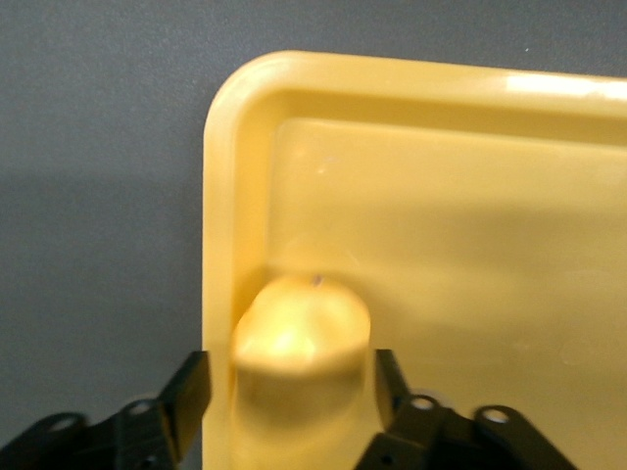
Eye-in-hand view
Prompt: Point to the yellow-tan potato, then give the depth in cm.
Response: 299,329, 16.1 cm

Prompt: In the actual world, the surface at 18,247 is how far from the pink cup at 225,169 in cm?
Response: No pink cup in view

